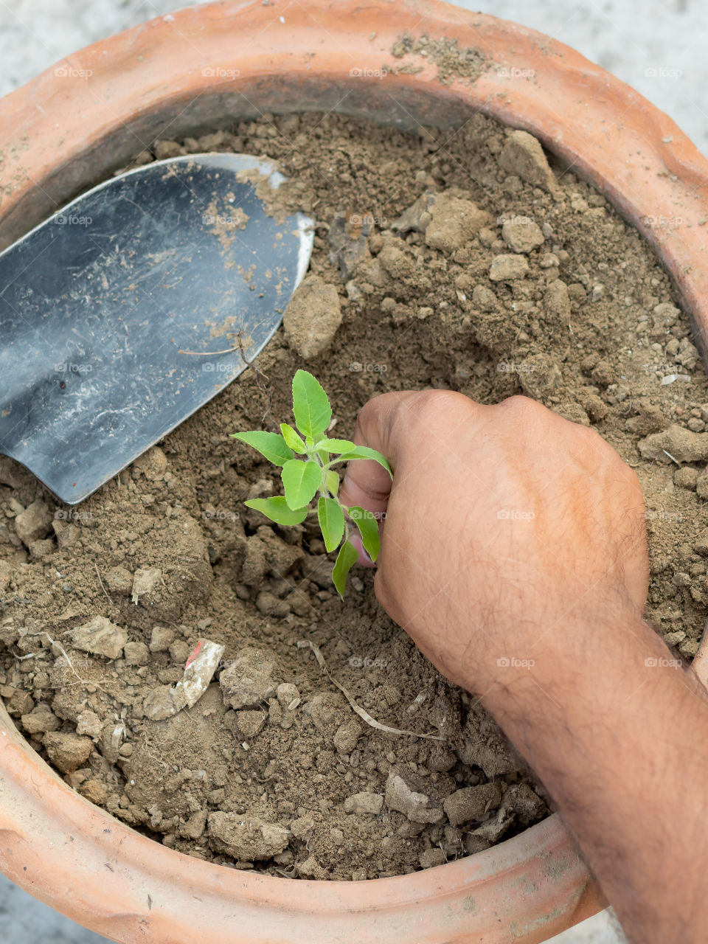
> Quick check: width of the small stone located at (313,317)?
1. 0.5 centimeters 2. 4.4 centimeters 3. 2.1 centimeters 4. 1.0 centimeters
3. 2.1 centimeters
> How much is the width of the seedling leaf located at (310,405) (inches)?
0.4 inches
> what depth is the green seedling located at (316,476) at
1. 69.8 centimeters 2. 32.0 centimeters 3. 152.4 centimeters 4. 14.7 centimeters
2. 32.0 centimeters
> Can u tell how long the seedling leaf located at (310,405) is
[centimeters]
2.2 centimeters
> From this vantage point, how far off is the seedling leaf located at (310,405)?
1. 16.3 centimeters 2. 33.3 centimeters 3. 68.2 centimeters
2. 33.3 centimeters
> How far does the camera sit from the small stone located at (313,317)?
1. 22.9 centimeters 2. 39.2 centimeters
2. 39.2 centimeters
